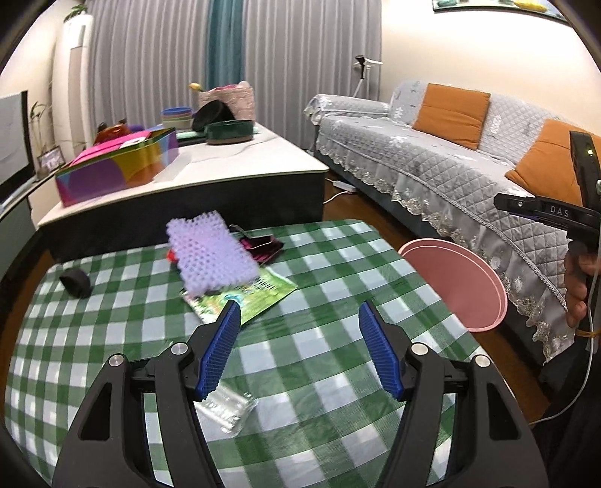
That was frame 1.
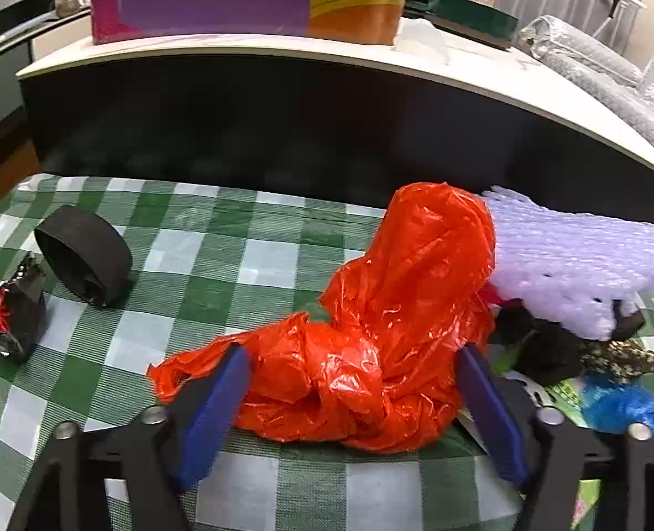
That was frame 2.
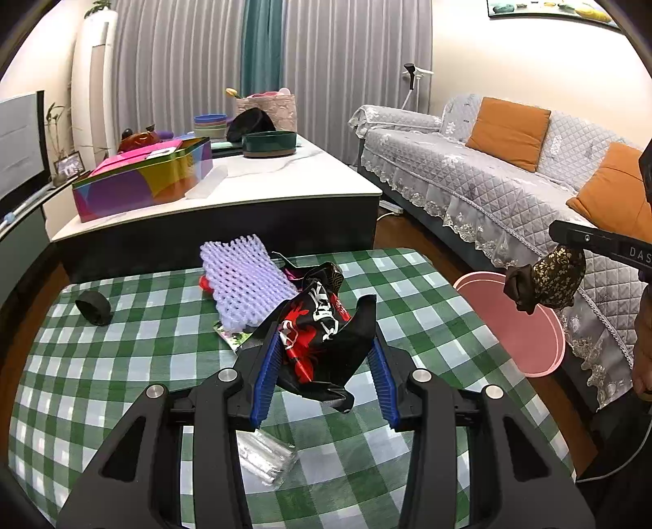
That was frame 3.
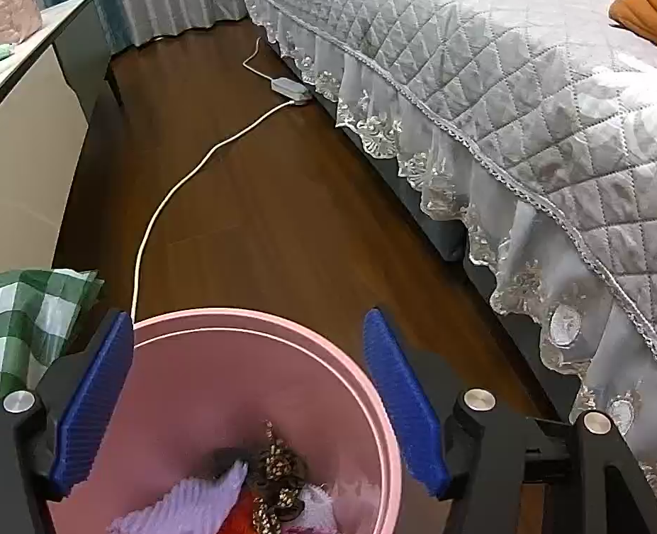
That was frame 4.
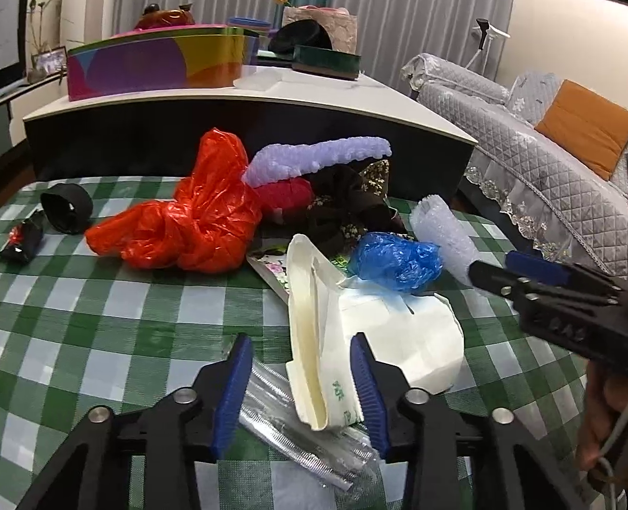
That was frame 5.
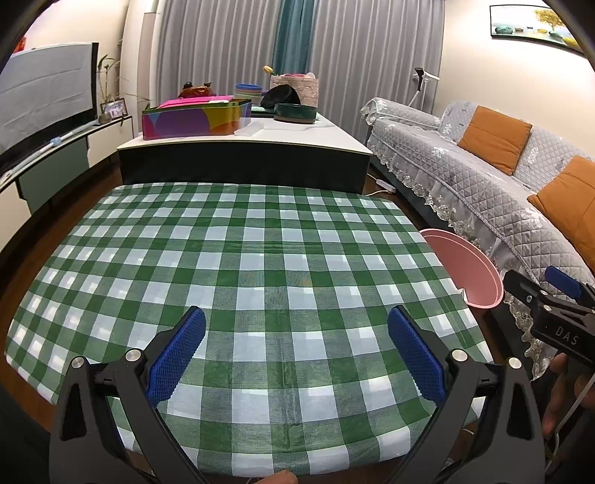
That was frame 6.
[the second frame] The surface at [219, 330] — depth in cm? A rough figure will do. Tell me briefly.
About 15 cm from the camera.
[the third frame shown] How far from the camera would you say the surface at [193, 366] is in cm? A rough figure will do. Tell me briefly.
It's about 22 cm away.
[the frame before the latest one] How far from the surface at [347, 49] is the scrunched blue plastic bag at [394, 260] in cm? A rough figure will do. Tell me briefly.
Approximately 77 cm.
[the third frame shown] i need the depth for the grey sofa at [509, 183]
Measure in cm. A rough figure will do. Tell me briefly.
It's 58 cm away.
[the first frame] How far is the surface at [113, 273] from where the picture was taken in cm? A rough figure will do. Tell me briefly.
Estimated at 28 cm.
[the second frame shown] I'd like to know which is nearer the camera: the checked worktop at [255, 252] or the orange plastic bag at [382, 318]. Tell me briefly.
The orange plastic bag, by the look of it.
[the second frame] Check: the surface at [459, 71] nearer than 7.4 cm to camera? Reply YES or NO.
NO
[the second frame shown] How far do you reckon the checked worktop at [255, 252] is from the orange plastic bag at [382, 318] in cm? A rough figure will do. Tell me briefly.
Roughly 11 cm.
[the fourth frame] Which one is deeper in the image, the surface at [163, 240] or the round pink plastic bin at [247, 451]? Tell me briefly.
The more distant is the surface at [163, 240].
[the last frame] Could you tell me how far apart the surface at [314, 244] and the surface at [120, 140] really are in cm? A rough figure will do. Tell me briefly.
Around 178 cm, point to point.
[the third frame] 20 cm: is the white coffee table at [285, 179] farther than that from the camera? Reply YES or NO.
YES
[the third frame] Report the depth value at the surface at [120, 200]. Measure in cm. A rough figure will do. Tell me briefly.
28 cm or so.
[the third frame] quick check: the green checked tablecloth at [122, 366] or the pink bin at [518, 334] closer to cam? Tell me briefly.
The green checked tablecloth sits closer.
